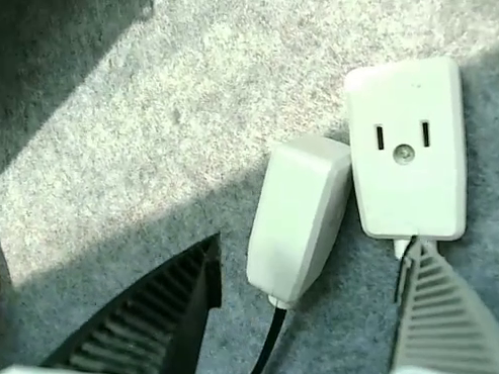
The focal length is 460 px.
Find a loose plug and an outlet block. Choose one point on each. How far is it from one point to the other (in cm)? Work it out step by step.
Loose plug: at (295, 219), depth ≈ 14.2 cm
Outlet block: at (406, 148), depth ≈ 12.7 cm
Gap across the image ≈ 3.6 cm
Depth gap = 14.2 - 12.7 = 1.5 cm
Straight-line distance = sqrt(gap across the image^2 + depth gap^2) = sqrt(3.6^2 + 1.5^2) = 3.9 cm
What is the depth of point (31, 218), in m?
0.234
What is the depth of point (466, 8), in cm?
13.1
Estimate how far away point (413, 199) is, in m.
0.129
